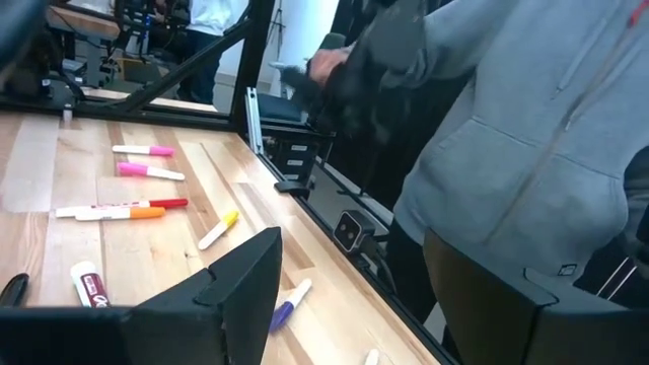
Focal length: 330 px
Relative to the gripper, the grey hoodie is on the right.
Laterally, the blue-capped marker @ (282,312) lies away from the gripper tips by 5.3 centimetres to the left.
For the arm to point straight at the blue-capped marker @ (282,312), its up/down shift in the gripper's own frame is 16.8 centimetres down.
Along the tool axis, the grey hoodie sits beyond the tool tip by 32.0 centimetres.
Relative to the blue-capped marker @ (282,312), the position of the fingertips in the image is higher.
